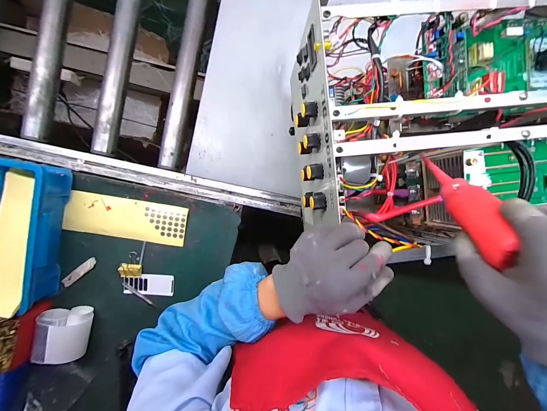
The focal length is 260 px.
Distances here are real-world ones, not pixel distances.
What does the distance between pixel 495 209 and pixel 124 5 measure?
0.763 metres

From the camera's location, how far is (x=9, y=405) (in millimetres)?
519

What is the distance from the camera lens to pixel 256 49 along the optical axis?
0.606 metres

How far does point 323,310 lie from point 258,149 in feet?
1.347

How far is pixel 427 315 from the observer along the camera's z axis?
54.2 centimetres

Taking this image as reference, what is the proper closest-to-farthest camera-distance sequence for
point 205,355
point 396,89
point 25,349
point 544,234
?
point 544,234, point 205,355, point 396,89, point 25,349

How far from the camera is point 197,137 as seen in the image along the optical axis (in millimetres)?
578

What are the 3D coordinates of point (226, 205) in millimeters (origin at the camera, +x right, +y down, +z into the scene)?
(-103, 0, 572)

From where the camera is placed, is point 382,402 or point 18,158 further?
point 18,158

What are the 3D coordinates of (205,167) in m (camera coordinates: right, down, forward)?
(-0.152, -0.086, 0.579)

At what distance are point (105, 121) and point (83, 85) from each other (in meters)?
0.427

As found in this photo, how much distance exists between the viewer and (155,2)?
1.290m

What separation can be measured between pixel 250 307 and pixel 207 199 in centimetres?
31.6

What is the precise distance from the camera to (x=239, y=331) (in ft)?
1.021

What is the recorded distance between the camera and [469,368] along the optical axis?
485mm

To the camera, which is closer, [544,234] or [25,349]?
[544,234]

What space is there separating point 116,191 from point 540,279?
2.141 ft

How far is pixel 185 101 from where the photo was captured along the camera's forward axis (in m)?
0.602

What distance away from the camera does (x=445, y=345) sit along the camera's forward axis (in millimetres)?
515

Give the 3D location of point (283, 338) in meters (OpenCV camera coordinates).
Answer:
(0.012, 0.160, 0.313)

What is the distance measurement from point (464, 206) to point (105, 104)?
26.80 inches

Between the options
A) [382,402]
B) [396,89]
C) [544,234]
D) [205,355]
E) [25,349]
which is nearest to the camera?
[544,234]

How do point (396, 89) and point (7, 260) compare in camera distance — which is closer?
point (396, 89)
